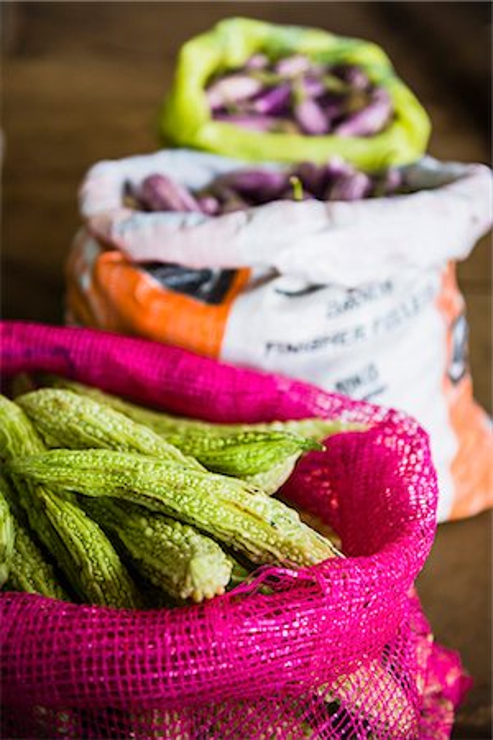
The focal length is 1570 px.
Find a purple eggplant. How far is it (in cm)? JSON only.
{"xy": [255, 183], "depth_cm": 164.0}
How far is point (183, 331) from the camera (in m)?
1.48
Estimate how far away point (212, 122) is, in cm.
173.3
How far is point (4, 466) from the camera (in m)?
1.27
